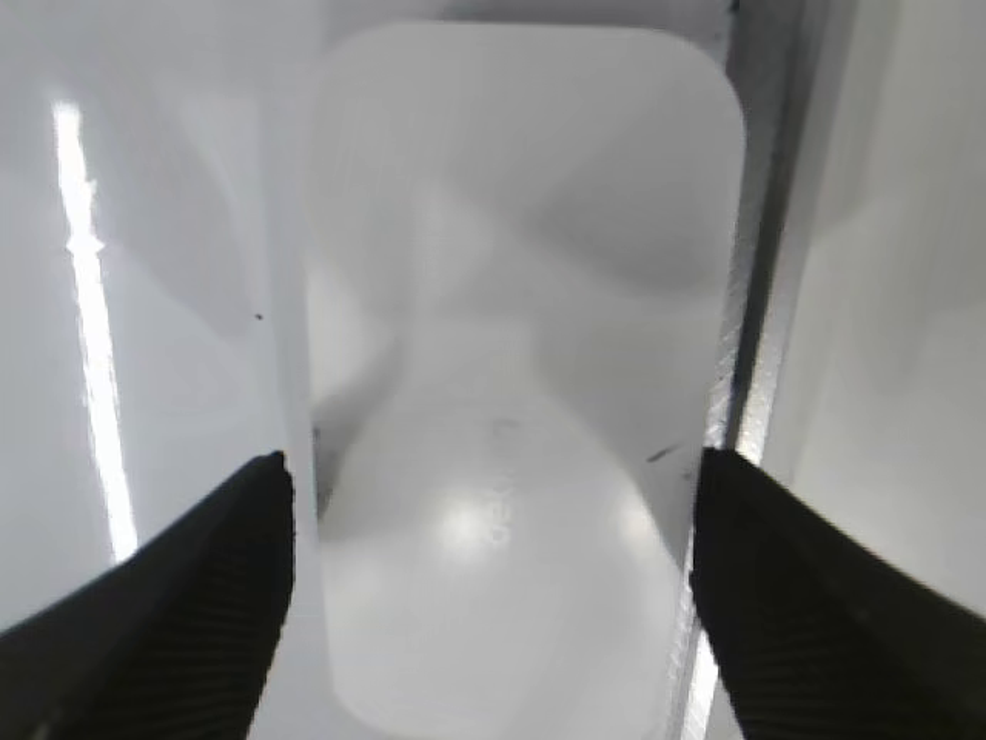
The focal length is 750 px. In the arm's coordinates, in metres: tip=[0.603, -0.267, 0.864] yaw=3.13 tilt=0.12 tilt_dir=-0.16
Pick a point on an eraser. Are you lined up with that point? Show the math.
Eraser: at (516, 386)
Going straight down, the gripper lands at: (489, 500)
Error right in the picture ~ 0.005 m
Error up in the picture ~ 0.023 m
Picture right, in the arm's axes = (cos(yaw), sin(yaw)) = (cos(3.13), sin(3.13)) = (-1.000, 0.012)
Picture up, in the arm's axes = (-sin(yaw), cos(yaw)) = (-0.012, -1.000)
Move = error right * picture right + error up * picture up = 0.005 * (-1.000, 0.012) + 0.023 * (-0.012, -1.000) = (-0.005, -0.023) m
New position = tip + move = (0.603, -0.267) + (-0.005, -0.023) = (0.598, -0.290) m
Distance to move = sqrt((-0.005)**2 + (-0.023)**2) = 0.024 m
Lined up (within 0.02 m)? 0.024 >= 0.02, so no
